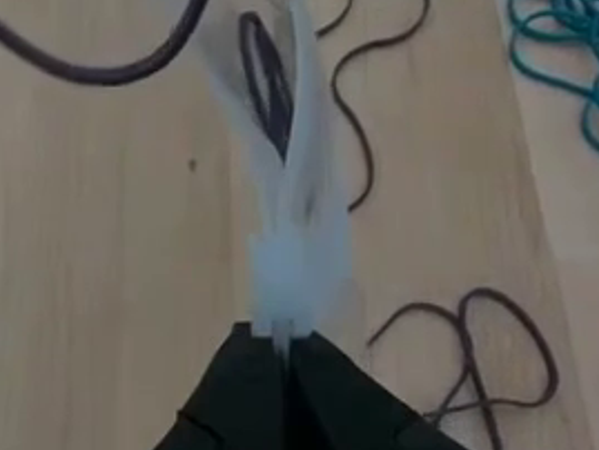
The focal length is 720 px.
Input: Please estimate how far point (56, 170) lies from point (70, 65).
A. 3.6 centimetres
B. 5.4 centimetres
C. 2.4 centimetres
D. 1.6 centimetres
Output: B. 5.4 centimetres
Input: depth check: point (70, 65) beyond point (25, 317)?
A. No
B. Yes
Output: B. Yes
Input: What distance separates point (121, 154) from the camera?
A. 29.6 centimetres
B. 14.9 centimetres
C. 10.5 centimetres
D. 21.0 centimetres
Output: A. 29.6 centimetres
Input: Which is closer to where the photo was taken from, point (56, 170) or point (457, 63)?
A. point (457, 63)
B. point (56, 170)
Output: B. point (56, 170)
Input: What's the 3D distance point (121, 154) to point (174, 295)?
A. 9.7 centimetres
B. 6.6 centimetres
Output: B. 6.6 centimetres
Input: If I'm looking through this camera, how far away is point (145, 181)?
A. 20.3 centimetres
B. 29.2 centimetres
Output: B. 29.2 centimetres
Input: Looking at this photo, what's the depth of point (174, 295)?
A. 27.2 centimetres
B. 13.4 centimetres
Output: A. 27.2 centimetres
